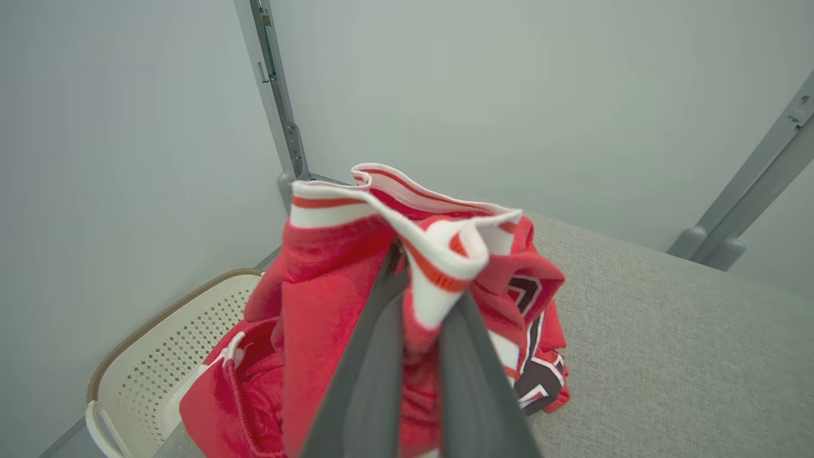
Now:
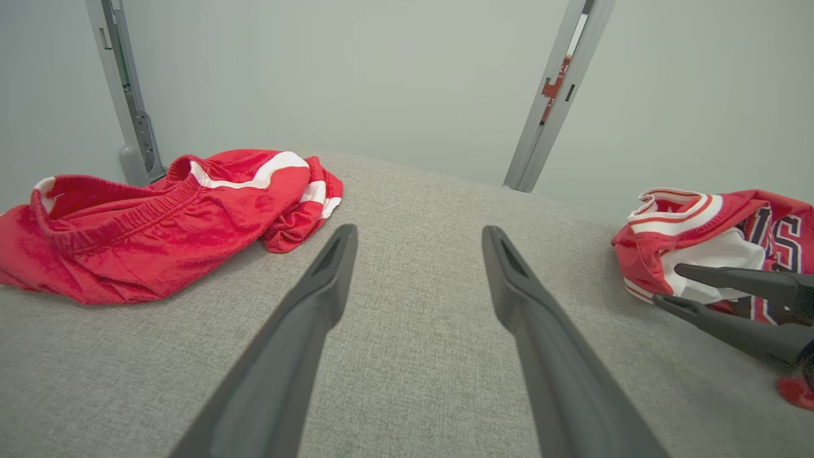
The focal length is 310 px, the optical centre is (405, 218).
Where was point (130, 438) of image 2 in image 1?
out of view
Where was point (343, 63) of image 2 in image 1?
[504, 73]
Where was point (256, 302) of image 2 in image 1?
out of view
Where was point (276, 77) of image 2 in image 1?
[422, 89]
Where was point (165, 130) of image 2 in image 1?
[311, 138]
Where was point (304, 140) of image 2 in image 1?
[446, 156]
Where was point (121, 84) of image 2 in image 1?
[278, 114]
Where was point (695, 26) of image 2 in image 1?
out of view
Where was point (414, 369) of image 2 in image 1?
out of view
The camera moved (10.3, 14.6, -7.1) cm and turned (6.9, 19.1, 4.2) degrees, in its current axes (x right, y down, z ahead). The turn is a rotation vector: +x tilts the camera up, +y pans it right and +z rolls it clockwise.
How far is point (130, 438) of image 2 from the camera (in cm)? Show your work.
Match in image 1: out of view, so can't triangulate
Estimated depth ≈ 14.8 cm
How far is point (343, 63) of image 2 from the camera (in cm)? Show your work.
Match in image 1: (504, 73)
Lens distortion: small
Without the rotation = (504, 73) rotated by (-6.9, -19.1, -4.2) degrees = (387, 119)
Parallax in y = 119 - 63 = 56 px
Pixels from centre = 119 - 218 = -99 px
Depth = (focal length × move down - pixels from centre × move ahead) / parallax = (310 × 14.6 - (-99) × (-7.1)) / 56 = (4526 - 702.9) / 56 = 3823.1 / 56 = 68.3 cm
